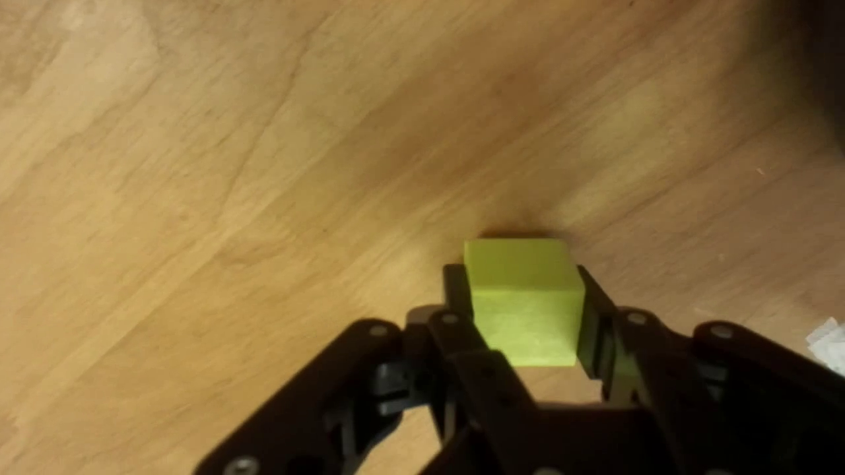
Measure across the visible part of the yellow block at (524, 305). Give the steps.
Real size ≈ 4.3 cm
Endpoints: (524, 238), (524, 367)
Size in the image = 367 - 238 = 129 px
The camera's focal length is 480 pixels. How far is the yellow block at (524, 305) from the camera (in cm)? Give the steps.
Distance from the camera = focal length · real size / size in the image = 480 · 4.3 / 129 = 16.0 cm
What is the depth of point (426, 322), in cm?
13.0
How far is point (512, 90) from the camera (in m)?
0.157
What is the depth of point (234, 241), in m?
0.178
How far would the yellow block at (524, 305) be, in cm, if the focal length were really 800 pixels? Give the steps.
Distance from the camera = focal length · real size / size in the image = 800 · 4.3 / 129 = 26.7 cm
